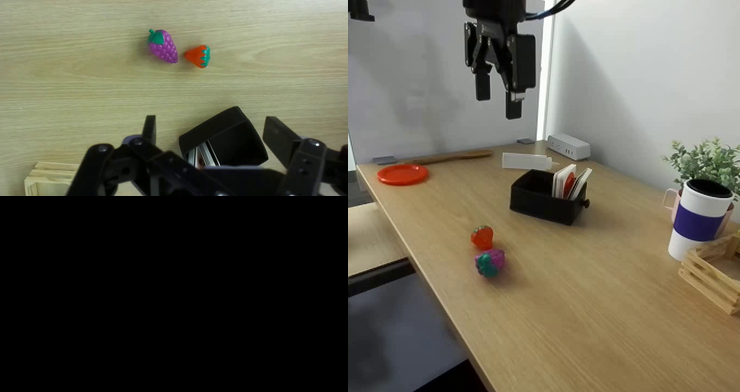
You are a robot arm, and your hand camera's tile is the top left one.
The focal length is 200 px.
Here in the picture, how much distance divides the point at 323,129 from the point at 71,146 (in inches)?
25.55

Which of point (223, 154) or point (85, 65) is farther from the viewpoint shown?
point (223, 154)

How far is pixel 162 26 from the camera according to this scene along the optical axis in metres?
0.392

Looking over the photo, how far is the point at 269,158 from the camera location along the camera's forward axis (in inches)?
22.03

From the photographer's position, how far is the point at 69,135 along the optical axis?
0.466 metres

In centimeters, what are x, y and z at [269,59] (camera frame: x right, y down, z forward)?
(21.1, -8.7, 44.0)

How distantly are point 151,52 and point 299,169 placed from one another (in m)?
0.360

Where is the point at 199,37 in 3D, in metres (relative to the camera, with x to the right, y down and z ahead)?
(0.051, -0.126, 0.406)

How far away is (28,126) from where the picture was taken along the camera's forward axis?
17.64 inches

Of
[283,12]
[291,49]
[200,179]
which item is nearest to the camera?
[200,179]

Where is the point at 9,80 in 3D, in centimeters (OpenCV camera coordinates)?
(-33.4, -3.8, 40.4)

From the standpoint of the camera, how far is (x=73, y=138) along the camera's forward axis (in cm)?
47.1

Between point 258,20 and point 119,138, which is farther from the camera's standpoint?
point 119,138

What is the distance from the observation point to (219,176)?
9.0cm

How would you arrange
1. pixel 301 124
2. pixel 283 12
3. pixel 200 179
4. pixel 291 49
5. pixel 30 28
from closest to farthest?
pixel 200 179 → pixel 30 28 → pixel 283 12 → pixel 291 49 → pixel 301 124

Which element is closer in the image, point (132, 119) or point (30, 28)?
point (30, 28)

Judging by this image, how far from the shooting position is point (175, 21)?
0.390 m

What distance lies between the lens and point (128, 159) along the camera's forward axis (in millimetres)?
111

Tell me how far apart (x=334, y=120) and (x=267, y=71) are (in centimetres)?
25.7

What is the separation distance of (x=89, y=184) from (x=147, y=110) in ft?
1.240

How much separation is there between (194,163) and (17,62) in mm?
416

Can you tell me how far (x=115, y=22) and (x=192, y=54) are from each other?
16.1 cm

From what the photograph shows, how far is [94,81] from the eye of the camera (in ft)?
1.382
